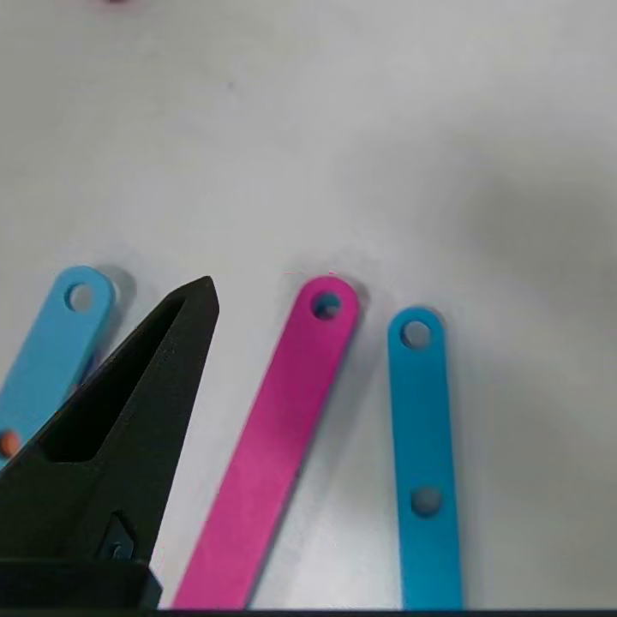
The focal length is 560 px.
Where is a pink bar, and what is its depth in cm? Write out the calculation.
Pixel: (275, 438)
Edge pixels: (240, 436), (302, 461)
Apparent size = sqrt((302 - 240)**2 + (461 - 436)**2) = 67 px
Real size ~ 2.0 cm
Distance from the camera = focal length * real size / apparent size = 560 * 2.0 / 67 = 16.7 cm
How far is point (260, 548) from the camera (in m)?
0.161
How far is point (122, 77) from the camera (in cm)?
19.8
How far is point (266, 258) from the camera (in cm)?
18.6
